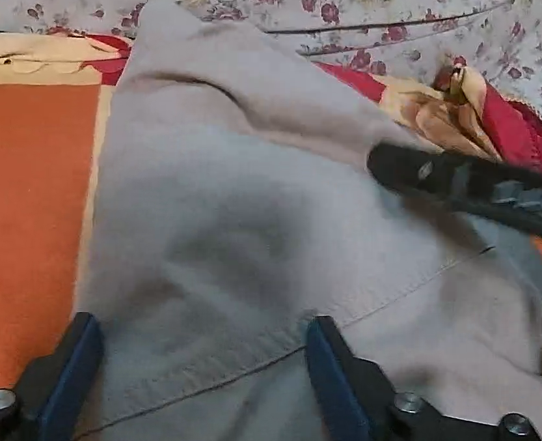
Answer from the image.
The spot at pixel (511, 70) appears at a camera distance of 453 millimeters.
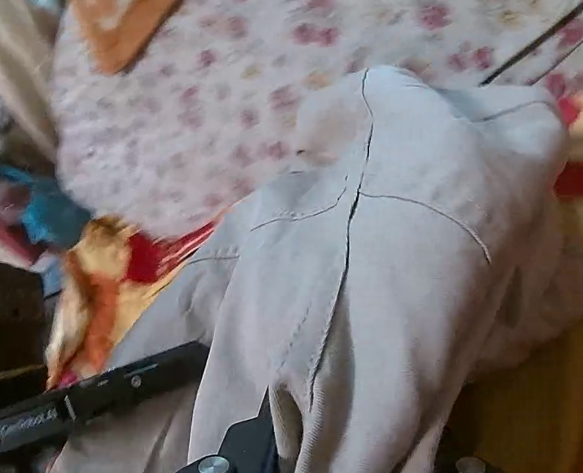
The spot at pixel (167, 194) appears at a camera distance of 681 millimeters.
